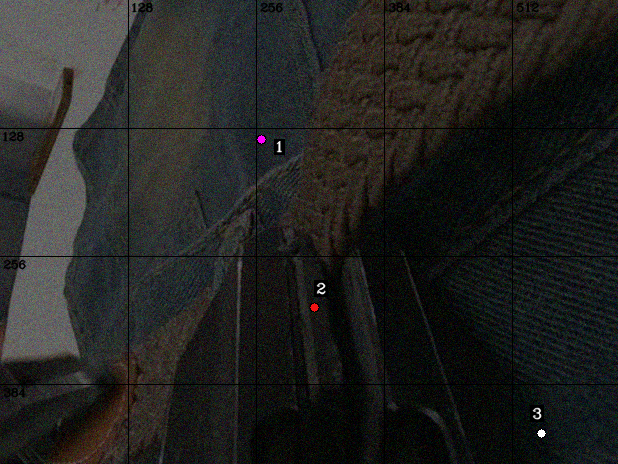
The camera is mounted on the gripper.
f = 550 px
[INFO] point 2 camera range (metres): 0.069
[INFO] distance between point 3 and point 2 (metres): 0.037
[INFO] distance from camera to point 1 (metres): 0.182
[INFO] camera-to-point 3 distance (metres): 0.076
